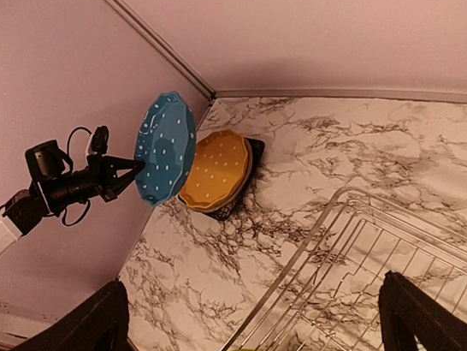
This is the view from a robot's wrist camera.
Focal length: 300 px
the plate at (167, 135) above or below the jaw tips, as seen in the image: above
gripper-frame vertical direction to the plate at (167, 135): down
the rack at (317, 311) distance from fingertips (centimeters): 37.5
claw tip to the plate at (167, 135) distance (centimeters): 43.8
